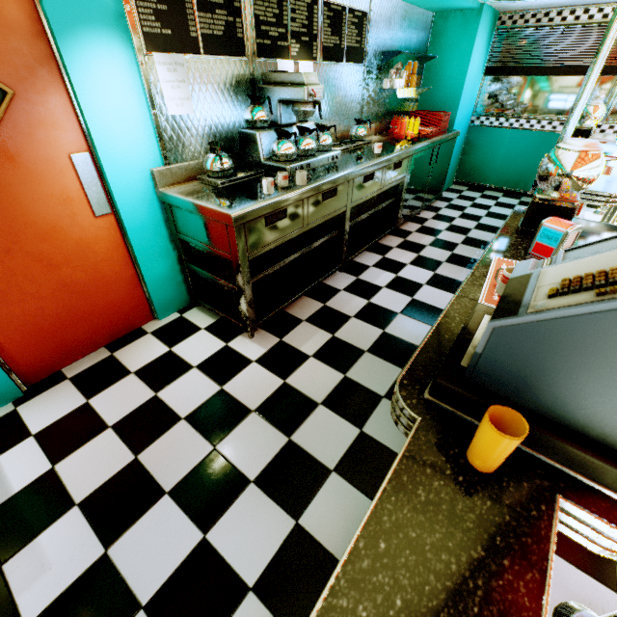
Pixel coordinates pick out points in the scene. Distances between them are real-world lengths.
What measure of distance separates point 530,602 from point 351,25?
470 centimetres

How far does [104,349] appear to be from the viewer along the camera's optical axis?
104 inches

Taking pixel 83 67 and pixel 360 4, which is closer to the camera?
pixel 83 67

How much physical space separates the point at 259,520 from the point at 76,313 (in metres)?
2.02

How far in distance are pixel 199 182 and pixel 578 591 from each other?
3.39 m

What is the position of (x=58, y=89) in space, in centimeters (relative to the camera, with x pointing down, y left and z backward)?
(-131, 150, -184)

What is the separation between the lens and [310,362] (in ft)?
8.25

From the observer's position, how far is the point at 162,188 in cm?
242

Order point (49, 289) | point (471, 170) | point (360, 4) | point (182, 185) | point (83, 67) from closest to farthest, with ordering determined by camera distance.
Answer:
point (83, 67)
point (49, 289)
point (182, 185)
point (360, 4)
point (471, 170)

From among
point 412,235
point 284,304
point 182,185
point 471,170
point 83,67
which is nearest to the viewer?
point 83,67

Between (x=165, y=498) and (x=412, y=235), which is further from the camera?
(x=412, y=235)

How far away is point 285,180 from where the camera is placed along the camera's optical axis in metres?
2.47

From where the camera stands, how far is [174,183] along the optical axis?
2490 mm

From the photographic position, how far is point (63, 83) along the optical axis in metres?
1.85

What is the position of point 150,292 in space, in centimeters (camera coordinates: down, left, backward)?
(-14, 141, -275)

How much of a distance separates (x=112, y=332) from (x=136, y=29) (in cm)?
218

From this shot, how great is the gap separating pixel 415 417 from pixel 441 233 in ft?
14.3

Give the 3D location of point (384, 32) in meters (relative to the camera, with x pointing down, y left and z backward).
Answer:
(-3.57, -0.98, -3.98)

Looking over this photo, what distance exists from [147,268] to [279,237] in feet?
3.85

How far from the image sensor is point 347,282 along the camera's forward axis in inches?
137

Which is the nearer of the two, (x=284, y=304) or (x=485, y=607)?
(x=485, y=607)

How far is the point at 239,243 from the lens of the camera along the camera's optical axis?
7.14ft

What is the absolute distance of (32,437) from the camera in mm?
1992
